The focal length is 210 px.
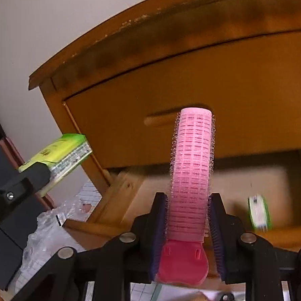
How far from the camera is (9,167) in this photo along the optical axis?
4.015 ft

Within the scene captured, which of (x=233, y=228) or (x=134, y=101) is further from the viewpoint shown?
(x=134, y=101)

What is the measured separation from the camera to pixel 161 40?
0.690 feet

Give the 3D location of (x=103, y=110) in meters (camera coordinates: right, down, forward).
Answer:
(-0.073, -0.059, 0.306)

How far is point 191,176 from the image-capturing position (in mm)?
112

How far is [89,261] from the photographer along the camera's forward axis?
7.2 cm

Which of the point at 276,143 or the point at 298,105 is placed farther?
the point at 276,143

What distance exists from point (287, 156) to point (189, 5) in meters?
0.327

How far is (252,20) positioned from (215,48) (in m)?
0.052

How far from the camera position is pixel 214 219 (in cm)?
9.3

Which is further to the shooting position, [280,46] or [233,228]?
[280,46]

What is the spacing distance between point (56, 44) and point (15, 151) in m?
0.993

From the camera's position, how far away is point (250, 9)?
0.153 meters

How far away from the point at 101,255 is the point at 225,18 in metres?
0.221

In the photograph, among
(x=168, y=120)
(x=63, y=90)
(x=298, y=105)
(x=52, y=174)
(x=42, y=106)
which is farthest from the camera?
(x=42, y=106)

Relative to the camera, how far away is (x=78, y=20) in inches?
22.51

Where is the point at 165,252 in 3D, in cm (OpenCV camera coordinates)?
(0.7, 5.7, 10.6)

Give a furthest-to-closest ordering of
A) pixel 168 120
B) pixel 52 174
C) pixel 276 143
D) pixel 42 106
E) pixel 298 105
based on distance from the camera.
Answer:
pixel 42 106
pixel 168 120
pixel 276 143
pixel 298 105
pixel 52 174

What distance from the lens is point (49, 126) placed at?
0.947 metres

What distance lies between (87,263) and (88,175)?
353 millimetres

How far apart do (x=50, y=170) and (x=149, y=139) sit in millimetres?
172

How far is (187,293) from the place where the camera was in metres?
0.361

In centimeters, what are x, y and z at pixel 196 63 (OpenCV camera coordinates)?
(4.9, -9.6, 21.1)
